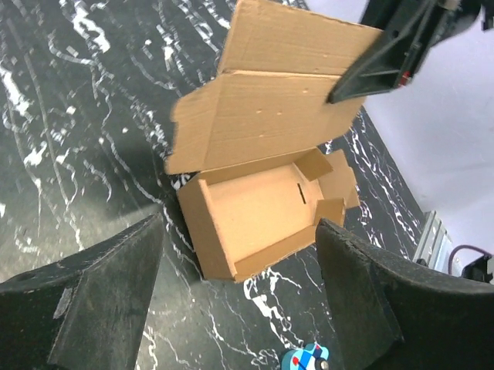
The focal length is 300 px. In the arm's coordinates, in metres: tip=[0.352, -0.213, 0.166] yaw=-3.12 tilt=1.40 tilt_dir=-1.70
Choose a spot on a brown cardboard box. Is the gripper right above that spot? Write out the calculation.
Brown cardboard box: at (251, 127)
Spot straight below the gripper: (127, 272)
Error right in the image ≈ 0.053 m
Error up in the image ≈ 0.117 m
Image right, in the arm's axes = (cos(yaw), sin(yaw)) = (cos(-3.12), sin(-3.12)) = (-1.000, -0.022)
Image up, in the arm's axes = (-sin(yaw), cos(yaw)) = (0.022, -1.000)
Move = error right × image right + error up × image up = 0.053 × (-1.000, -0.022) + 0.117 × (0.022, -1.000) = (-0.050, -0.118) m
Goal = tip + move = (0.352, -0.213) + (-0.050, -0.118) = (0.302, -0.331) m
Length of the move = √((-0.050)² + (-0.118)²) = 0.128 m
Lined up (within 0.02 m)? 0.128 ≥ 0.02, so no
